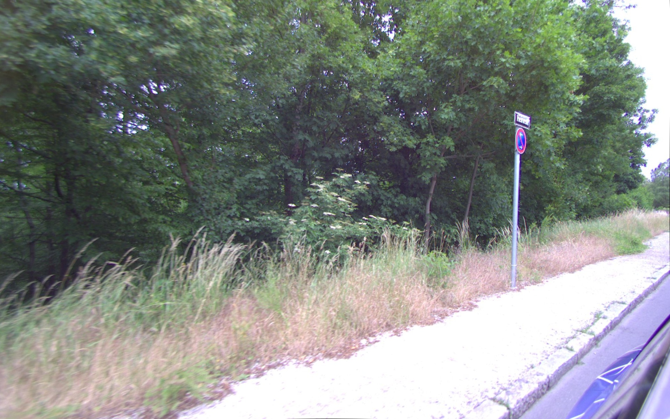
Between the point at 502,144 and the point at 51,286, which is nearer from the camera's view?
the point at 502,144

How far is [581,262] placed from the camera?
27.1ft

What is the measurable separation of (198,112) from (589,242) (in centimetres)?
1075

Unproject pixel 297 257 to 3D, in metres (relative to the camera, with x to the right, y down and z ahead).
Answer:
(-0.69, 1.02, 7.16)

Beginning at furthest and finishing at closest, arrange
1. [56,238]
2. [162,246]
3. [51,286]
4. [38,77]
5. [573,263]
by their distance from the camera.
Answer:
[51,286] > [573,263] > [162,246] > [56,238] > [38,77]

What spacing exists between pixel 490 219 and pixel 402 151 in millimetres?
7653

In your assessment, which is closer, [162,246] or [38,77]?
[38,77]

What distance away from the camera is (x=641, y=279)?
651 cm

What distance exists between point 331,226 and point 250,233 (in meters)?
2.45

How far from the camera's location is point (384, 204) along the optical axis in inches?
400

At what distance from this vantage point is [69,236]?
6.91 meters

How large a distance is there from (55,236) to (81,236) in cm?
134

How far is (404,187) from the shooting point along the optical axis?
12.2m

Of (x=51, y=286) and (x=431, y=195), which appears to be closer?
(x=431, y=195)

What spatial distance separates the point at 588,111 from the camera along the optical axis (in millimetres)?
16816

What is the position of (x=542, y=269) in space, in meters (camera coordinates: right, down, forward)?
(4.48, 1.30, 7.32)

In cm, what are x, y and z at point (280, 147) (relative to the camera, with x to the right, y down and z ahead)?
(-162, -181, 1124)

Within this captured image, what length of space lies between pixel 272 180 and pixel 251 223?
7.47 feet

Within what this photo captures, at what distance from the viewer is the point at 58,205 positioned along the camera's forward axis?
5977 mm

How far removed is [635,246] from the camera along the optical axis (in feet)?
37.7

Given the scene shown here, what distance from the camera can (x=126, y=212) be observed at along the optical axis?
5889 mm

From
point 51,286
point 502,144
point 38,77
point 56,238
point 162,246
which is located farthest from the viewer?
point 51,286

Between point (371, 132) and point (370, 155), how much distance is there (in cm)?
165
